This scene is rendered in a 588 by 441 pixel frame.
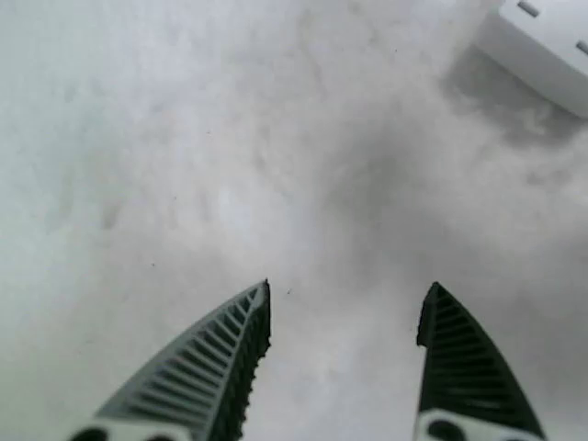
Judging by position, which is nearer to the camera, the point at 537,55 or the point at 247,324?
the point at 247,324

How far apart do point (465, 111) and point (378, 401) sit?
110 millimetres

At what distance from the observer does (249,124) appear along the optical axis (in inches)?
6.80

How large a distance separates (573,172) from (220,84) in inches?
5.48

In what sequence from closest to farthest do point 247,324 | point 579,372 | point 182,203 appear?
point 247,324, point 579,372, point 182,203

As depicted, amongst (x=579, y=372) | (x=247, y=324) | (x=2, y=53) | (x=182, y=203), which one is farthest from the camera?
(x=2, y=53)

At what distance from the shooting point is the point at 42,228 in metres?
0.188

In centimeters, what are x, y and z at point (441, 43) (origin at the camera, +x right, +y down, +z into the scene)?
(5.6, -6.7, 15.9)

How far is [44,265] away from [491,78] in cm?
20.1

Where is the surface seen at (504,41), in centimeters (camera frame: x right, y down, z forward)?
(7.7, -6.5, 15.3)

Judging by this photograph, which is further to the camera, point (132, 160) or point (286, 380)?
point (132, 160)

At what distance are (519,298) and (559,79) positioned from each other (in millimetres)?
79

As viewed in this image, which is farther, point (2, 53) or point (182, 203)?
point (2, 53)

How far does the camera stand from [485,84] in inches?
6.07

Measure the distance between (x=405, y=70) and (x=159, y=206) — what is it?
114 mm

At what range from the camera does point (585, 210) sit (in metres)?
0.142

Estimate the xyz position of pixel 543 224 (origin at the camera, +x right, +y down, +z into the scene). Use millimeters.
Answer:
(87, 2, 145)

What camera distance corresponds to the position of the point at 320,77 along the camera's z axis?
0.168 meters

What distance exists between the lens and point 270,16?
17.6 centimetres

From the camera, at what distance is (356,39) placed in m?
0.167

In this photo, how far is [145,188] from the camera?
0.180 meters

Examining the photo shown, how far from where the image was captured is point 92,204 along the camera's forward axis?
0.184 metres

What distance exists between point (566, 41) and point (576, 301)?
88mm
